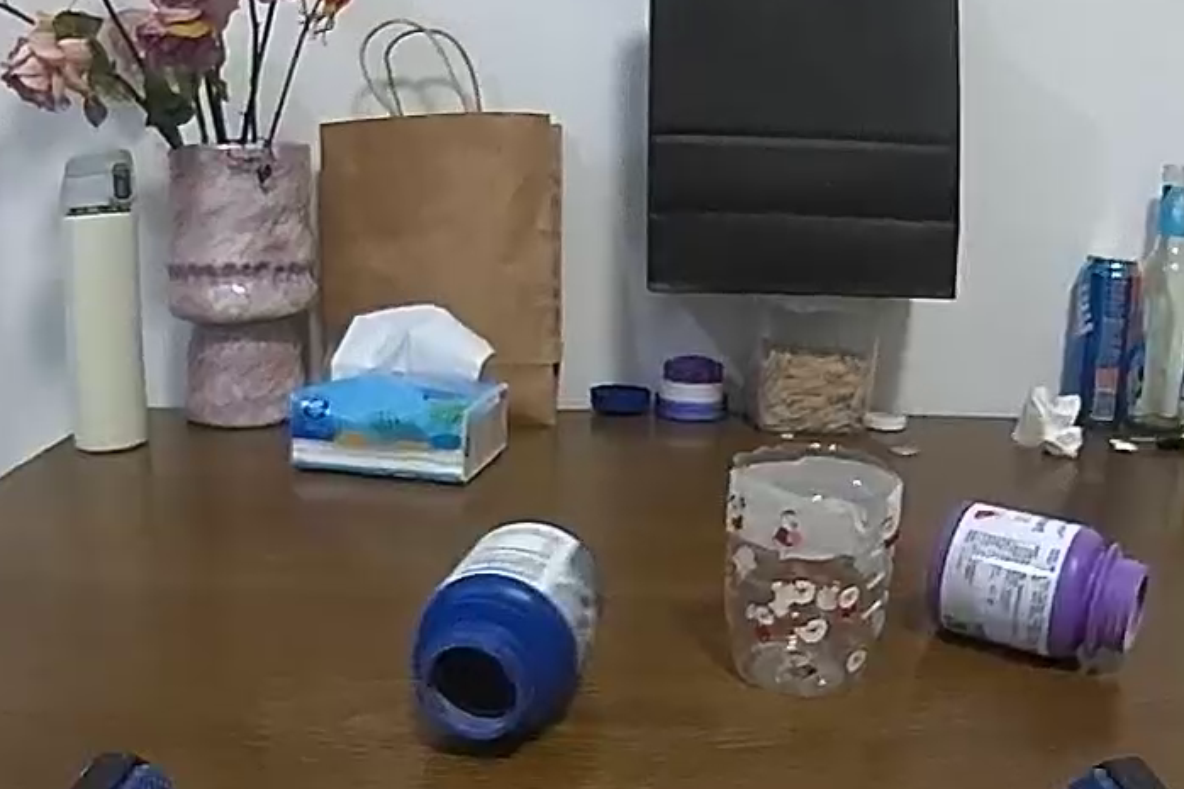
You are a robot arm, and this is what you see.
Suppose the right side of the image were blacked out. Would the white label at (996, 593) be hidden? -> Yes
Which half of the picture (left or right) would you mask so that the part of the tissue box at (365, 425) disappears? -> Left
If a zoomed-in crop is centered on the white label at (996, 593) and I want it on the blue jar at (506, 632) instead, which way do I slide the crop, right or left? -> Left
